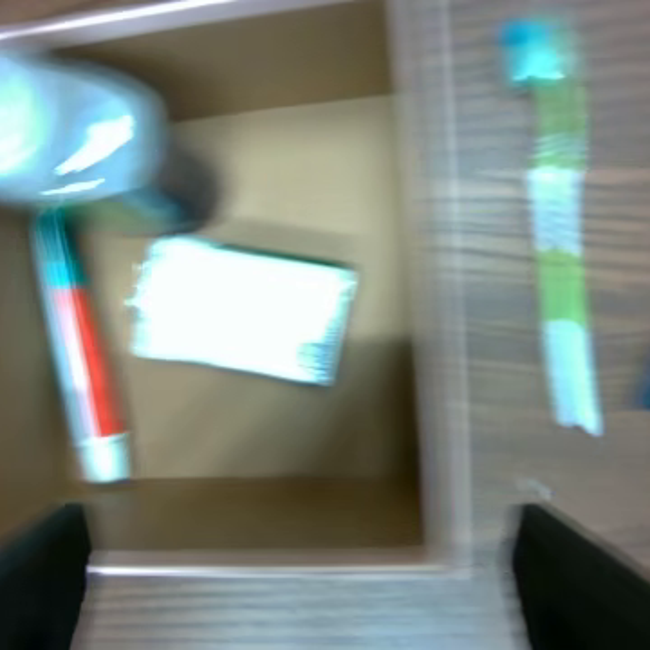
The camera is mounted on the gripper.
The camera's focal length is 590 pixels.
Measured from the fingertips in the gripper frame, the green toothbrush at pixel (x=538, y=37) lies 4.4 inches to the right, 3.1 inches up and 8.7 inches forward.
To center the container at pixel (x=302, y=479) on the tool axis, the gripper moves 0.2 inches to the right and 4.7 inches down.
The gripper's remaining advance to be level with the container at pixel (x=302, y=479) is 6.2 inches.
